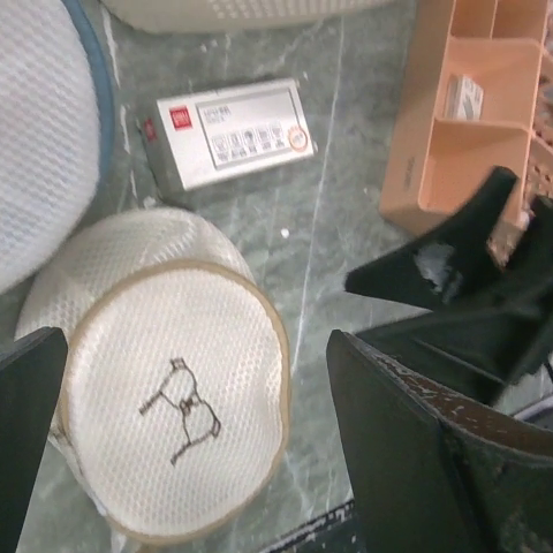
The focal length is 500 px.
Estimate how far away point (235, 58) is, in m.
0.365
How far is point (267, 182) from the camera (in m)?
0.375
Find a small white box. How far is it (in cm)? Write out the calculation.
Pixel: (225, 133)
Edge pixels: (214, 91), (238, 175)
Size in pixels = √((238 − 214)² + (175 − 91)²) = 87 px
Physical size ≈ 5.5 cm
Depth = focal length × physical size ÷ size in pixels = 500 × 5.5 ÷ 87 = 31.6 cm
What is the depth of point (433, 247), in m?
0.319
